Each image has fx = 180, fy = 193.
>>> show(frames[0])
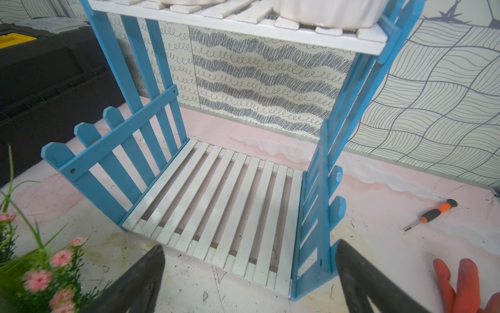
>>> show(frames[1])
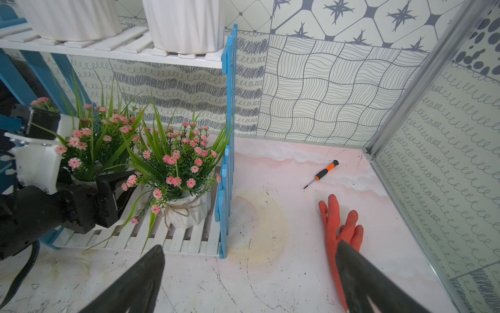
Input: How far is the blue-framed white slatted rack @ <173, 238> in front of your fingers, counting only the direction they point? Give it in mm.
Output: 152
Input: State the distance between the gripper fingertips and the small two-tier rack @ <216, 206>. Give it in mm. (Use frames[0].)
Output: 224
